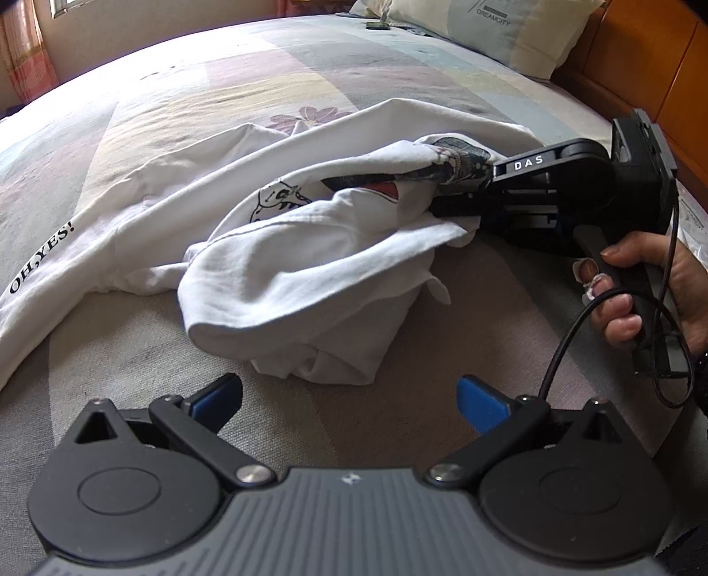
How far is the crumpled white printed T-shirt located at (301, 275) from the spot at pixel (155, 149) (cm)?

29.6 centimetres

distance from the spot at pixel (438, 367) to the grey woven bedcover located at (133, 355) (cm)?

18.4 centimetres

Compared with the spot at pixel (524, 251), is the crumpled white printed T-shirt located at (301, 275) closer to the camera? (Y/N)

Y

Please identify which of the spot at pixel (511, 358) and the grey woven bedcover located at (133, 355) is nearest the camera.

the grey woven bedcover located at (133, 355)

